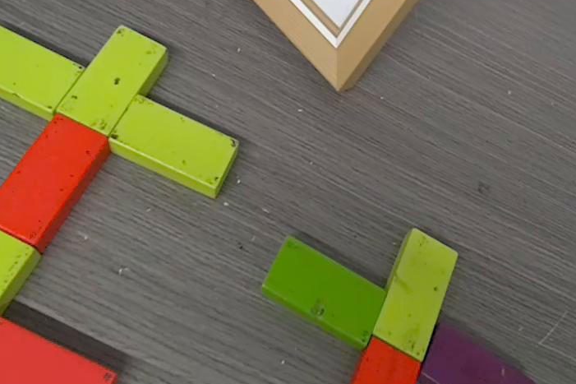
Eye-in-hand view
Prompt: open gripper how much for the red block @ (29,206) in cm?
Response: About 3.3 cm.

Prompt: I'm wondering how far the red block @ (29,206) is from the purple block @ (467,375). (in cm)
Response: About 22.6 cm.

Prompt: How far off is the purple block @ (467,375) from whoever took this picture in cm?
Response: About 27.9 cm.

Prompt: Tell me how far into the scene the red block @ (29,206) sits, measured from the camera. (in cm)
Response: About 25.9 cm.

